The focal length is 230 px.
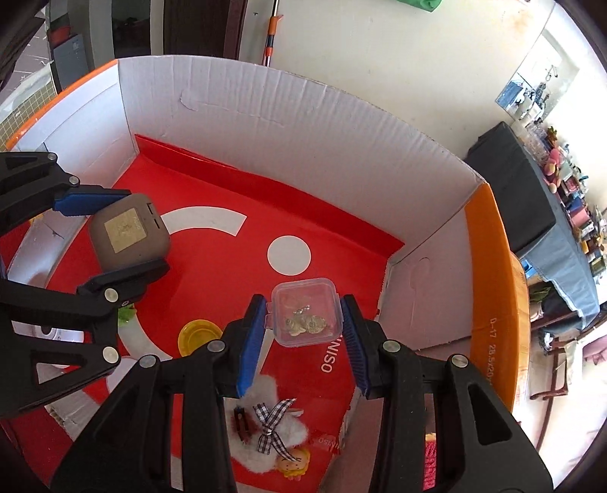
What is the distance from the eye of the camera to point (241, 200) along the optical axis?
18.2cm

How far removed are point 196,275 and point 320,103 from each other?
13.4 centimetres

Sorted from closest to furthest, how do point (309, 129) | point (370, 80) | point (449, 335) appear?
point (449, 335) → point (309, 129) → point (370, 80)

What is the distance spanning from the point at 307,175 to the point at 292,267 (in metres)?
0.065

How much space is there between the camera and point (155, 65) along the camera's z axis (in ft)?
0.342

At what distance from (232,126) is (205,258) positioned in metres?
0.094

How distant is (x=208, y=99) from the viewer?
12.5cm

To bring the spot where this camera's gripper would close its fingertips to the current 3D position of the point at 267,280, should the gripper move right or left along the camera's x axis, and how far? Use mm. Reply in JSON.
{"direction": "left", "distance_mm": 25}

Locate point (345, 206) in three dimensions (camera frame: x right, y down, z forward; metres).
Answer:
(0.031, -0.025, 0.162)

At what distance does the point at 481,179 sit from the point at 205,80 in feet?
0.581

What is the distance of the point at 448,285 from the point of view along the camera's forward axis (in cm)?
10.8

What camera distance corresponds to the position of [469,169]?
0.332ft

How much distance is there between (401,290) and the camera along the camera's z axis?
0.155 meters

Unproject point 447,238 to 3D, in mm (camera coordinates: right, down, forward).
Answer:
(91, -2, 127)

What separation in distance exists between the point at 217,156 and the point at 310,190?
7.6 centimetres

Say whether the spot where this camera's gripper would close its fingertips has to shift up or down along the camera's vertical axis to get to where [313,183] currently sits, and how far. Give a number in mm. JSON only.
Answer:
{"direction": "up", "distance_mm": 76}

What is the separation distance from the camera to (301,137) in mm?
132

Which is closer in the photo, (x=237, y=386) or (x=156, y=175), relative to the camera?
(x=237, y=386)

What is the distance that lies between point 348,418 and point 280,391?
5.2cm

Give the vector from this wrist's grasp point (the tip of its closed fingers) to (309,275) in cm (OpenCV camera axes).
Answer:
(0.5, -1.3, 3.8)

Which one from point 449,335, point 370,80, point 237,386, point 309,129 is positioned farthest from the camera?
point 370,80

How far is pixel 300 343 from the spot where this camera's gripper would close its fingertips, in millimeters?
27

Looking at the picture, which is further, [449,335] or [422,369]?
[449,335]

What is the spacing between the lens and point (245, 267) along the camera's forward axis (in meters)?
0.161

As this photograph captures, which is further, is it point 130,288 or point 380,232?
point 380,232

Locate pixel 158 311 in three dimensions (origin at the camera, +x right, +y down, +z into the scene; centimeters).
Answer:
(-9.6, 4.7, 13.1)

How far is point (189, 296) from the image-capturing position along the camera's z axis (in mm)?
142
